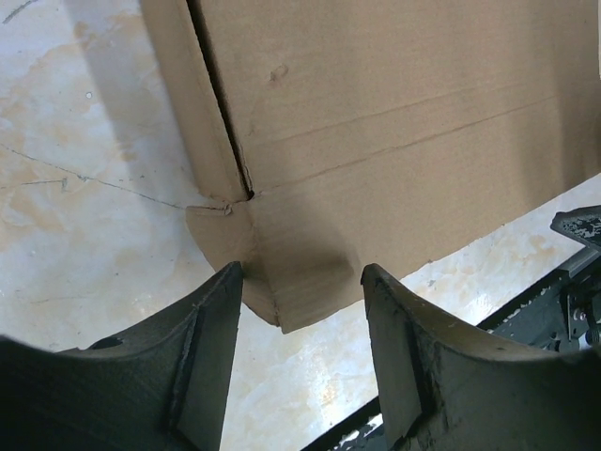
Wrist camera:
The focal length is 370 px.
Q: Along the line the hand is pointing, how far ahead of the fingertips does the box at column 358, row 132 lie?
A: Roughly 0.043 meters
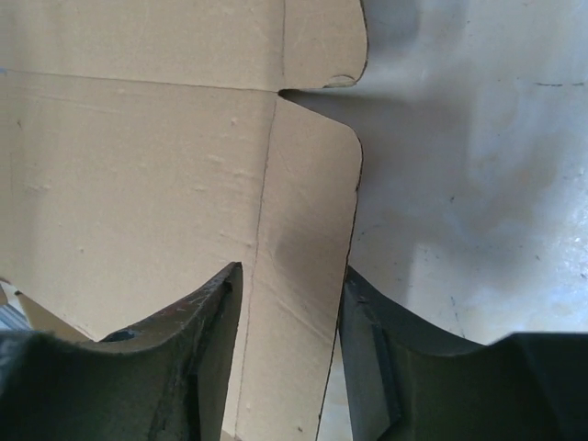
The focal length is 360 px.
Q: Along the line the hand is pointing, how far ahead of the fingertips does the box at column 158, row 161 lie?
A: Roughly 0.071 meters
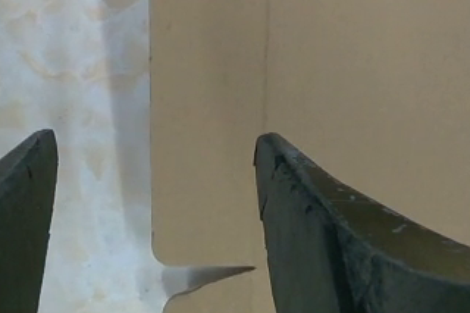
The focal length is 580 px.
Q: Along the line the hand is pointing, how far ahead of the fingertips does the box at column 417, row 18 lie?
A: Roughly 0.115 meters
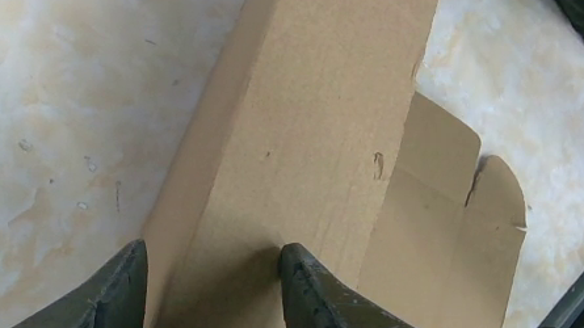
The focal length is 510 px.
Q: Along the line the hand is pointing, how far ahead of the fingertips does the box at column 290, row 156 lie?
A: Roughly 0.026 meters
